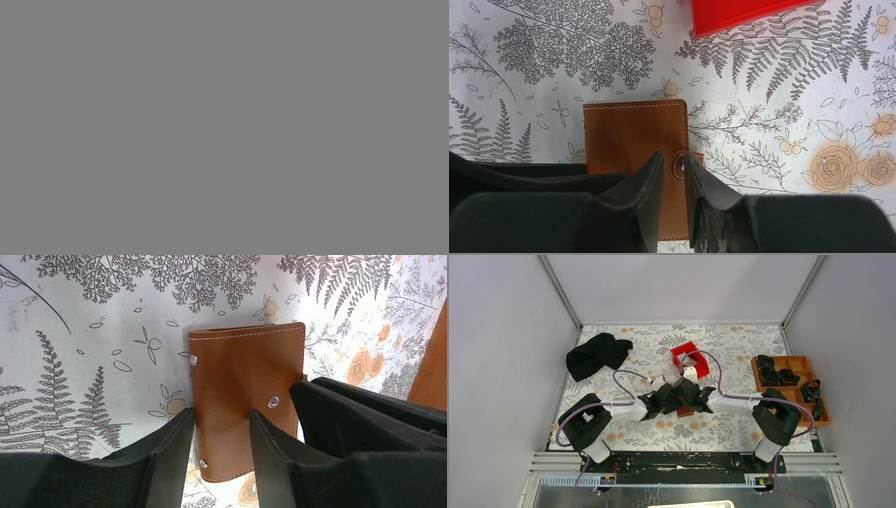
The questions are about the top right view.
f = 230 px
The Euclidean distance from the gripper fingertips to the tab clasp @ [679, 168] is 0.6 in.
